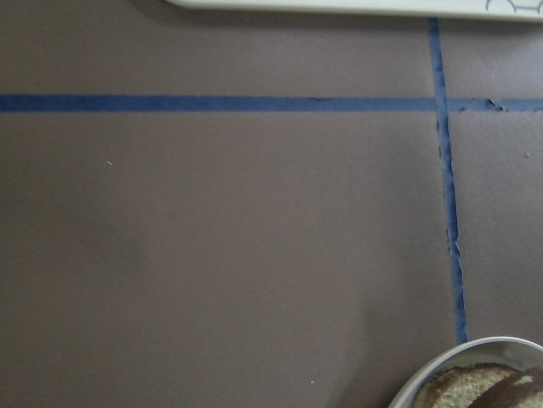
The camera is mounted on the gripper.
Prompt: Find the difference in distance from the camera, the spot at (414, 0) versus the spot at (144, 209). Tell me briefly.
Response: 6.9 cm more distance.

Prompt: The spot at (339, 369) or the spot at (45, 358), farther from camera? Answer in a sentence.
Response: The more distant is the spot at (339, 369).

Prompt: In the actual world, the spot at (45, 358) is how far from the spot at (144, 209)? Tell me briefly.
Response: Just about 9.2 cm.

